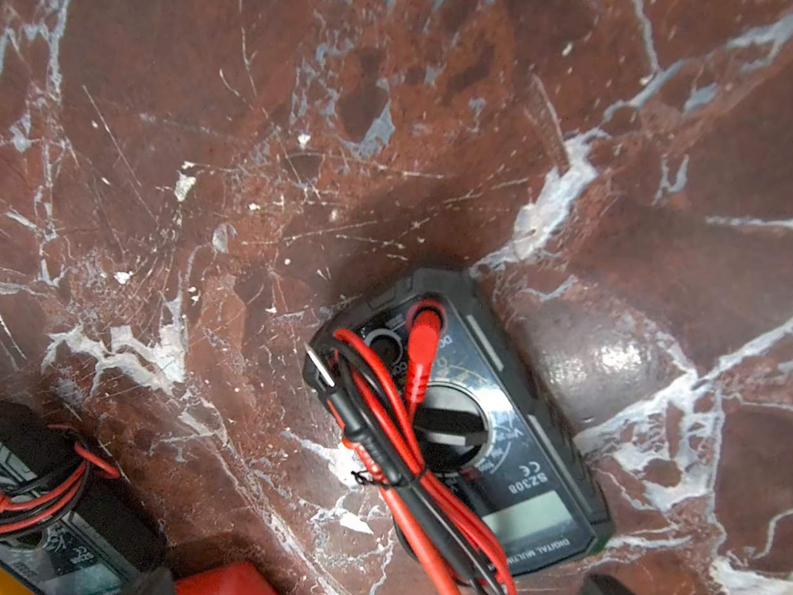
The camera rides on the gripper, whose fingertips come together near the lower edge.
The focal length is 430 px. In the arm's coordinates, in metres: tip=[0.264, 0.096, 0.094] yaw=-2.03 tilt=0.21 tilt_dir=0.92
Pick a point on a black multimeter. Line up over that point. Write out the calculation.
Black multimeter: pixel (461, 434)
Going straight down, the gripper lands at: (402, 468)
Gap right in the image ≈ 0.017 m
Gap up in the image ≈ 0.003 m
Image right, in the arm's axes = (cos(yaw), sin(yaw)) = (cos(-2.03), sin(-2.03)) = (-0.443, -0.896)
Image up, in the arm's axes = (-sin(yaw), cos(yaw)) = (0.896, -0.443)
Move = gap right * image right + gap up * image up = 0.017 * (-0.443, -0.896) + 0.003 * (0.896, -0.443) = (-0.005, -0.017) m
New position = tip + move = (0.264, 0.096) + (-0.005, -0.017) = (0.259, 0.079) m
Length of the move = sqrt((-0.005)^2 + (-0.017)^2) = 0.018 m
Lined up already (within 0.02 m)? 0.018 < 0.02, so yes
